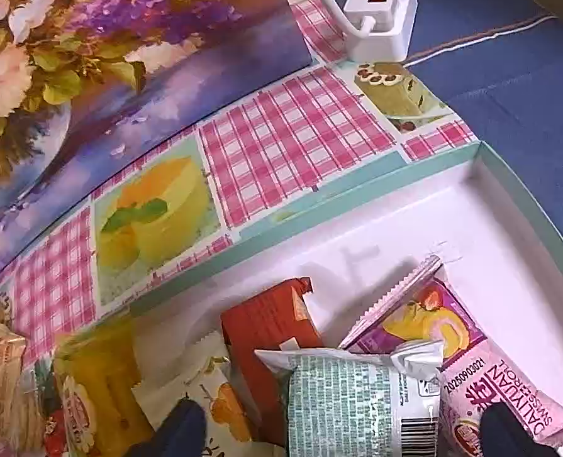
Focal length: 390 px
How far off is the pink Swiss-roll pack located at 477,357 from whoever took this picture (millimetres)? Leave out the unit.

127

Say which is nearer to the lens: the yellow pack located at 106,395 or the green-and-white pack located at 364,439.

green-and-white pack

Along the viewing direction, how far away is the red-brown pack located at 265,321 (millimetres)? Leave out the unit.

179

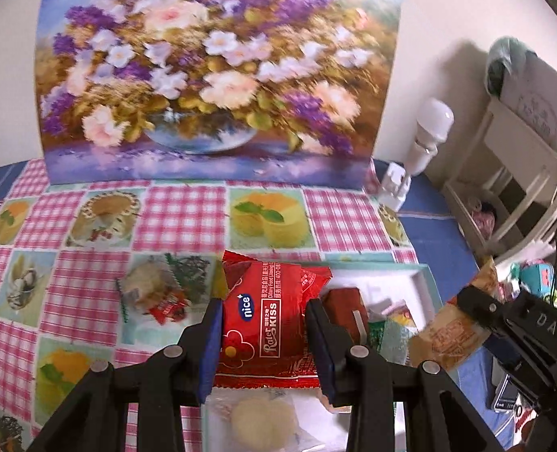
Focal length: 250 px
How far off is the flower painting located at 216,73 from whoever took this picture (millimetres)? Leave out the unit.

286

Say which is nearer to the lens: the shallow white tray located at 422,283 or the dark red packet located at 345,307.

dark red packet

Along the viewing direction, how far away is the white lamp located at 426,138 (millimetres)? Leave out the unit.

240

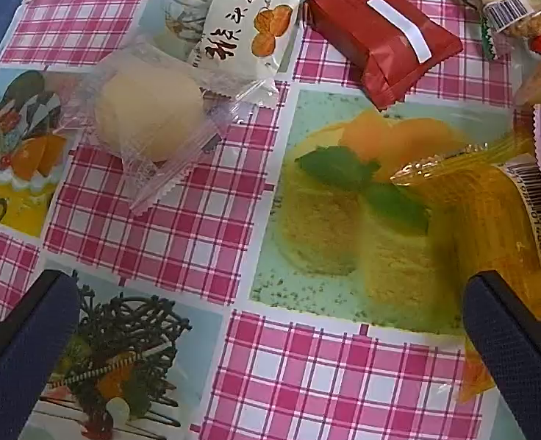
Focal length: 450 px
How far off is the translucent yellow bag located at 499,219 from whoever took this picture (millimetres)? Leave out the unit.

156

Say which is nearer to the lens: the point at 163,229 or the point at 179,423.

point at 179,423

Along the viewing direction, how far away is the red folded pack located at 381,40 (millimetres)? Leave out the unit.

205

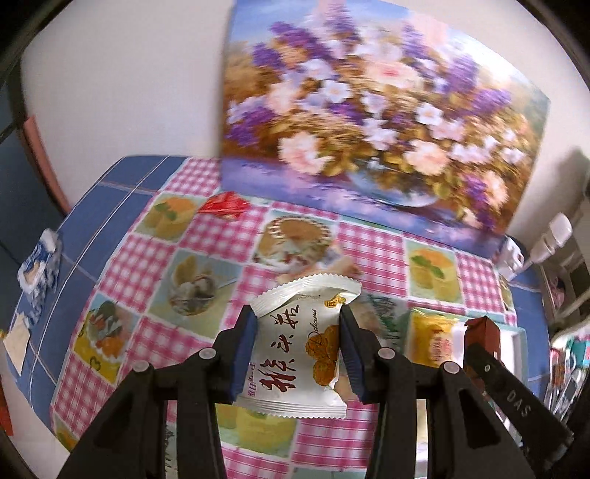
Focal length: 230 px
How far off is the white snack packet located at 300,348 from whoever took this picture (millimetres)? Leave out the unit.

102

Say which is nearer to the lens: the flower painting located at 372,111 or the yellow packet located at 433,341.

yellow packet

Along the viewing direction, how far away is the red wrapper located at 223,206 (millimetres)? Leave out the unit.

325

